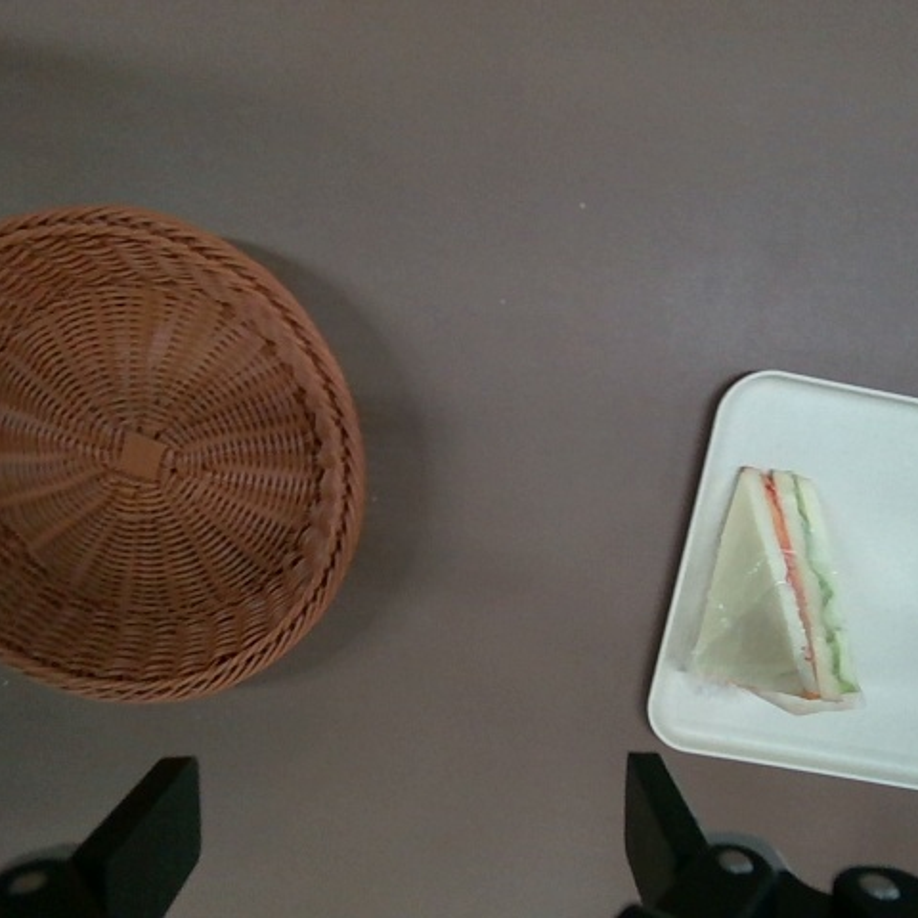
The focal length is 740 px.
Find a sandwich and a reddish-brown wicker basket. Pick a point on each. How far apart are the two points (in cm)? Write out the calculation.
Sandwich: pixel (783, 612), depth ≈ 41.9 cm
Reddish-brown wicker basket: pixel (111, 450), depth ≈ 46.3 cm
Difference in the image plane ≈ 41.6 cm
Depth difference = 46.3 - 41.9 = 4.4 cm
Total distance = sqrt(difference in the image plane^2 + depth difference^2) = sqrt(41.6^2 + 4.4^2) = 41.8 cm
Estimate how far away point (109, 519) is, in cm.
47.5
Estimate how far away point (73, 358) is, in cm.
45.4
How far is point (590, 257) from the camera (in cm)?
46.2
